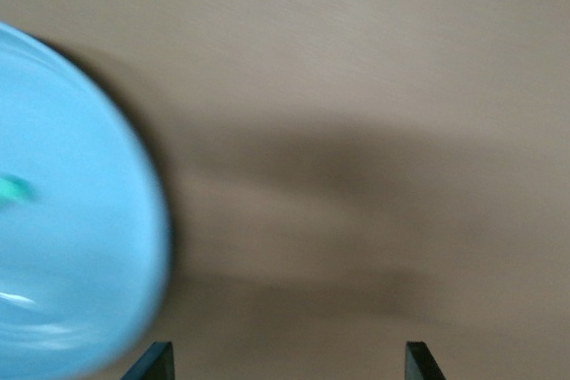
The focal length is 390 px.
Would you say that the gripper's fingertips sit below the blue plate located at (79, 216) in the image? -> Yes.
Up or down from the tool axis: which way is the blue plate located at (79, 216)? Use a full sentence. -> In the end effector's frame, pointing straight at the blue plate located at (79, 216) requires the gripper to move up.
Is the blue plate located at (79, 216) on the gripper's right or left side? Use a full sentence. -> Relative to the gripper, the blue plate located at (79, 216) is on the left.
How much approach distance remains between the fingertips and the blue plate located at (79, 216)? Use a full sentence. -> Depth-wise, along the approach, the blue plate located at (79, 216) lies in front of the fingers by 6 centimeters.
